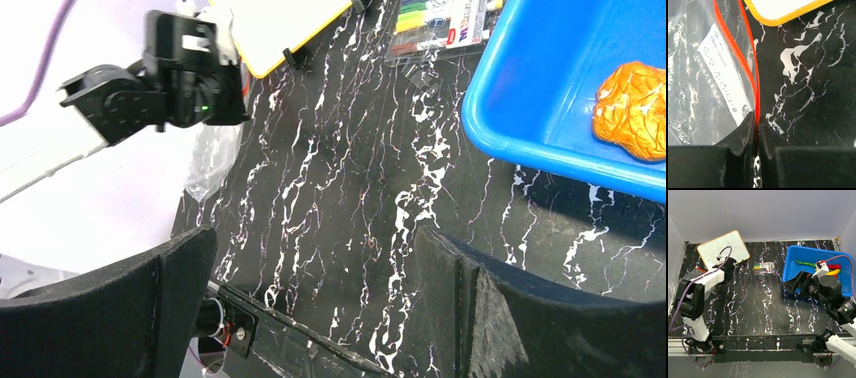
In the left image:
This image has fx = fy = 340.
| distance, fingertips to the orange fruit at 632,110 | 309 mm. |
